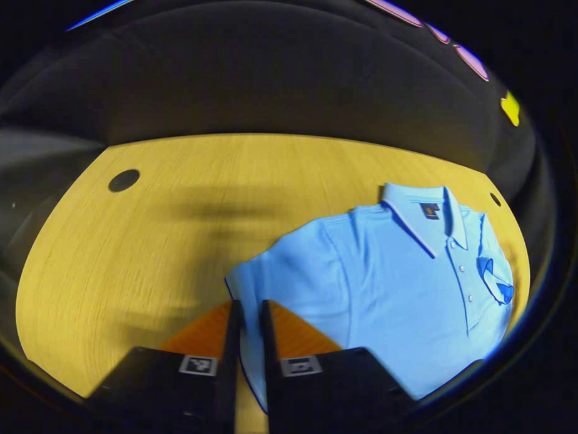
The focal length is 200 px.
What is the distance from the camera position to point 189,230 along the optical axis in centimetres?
17.9

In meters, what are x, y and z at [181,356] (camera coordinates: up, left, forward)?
(-0.065, 0.040, 0.054)

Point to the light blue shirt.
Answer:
[383, 289]

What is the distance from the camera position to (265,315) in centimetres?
11.6

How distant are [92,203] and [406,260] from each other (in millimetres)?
399

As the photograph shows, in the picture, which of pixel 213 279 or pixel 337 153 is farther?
pixel 337 153

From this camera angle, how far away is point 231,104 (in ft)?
0.79

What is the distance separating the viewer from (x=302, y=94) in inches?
9.30

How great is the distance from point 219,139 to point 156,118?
0.12 m

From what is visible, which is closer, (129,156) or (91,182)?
(91,182)

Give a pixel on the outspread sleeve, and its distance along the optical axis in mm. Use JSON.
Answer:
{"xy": [278, 283], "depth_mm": 159}

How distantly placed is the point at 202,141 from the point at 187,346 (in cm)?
32.2

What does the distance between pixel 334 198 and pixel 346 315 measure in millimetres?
147

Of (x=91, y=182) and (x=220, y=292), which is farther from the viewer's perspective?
(x=91, y=182)

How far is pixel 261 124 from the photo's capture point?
29.4 centimetres

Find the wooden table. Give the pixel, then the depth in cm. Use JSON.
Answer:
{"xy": [116, 264], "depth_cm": 13.6}

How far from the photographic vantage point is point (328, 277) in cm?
16.7

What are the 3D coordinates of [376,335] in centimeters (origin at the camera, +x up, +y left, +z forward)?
(-11.2, -8.2, 13.1)

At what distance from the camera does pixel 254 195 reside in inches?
8.71

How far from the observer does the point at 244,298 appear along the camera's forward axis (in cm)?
14.0
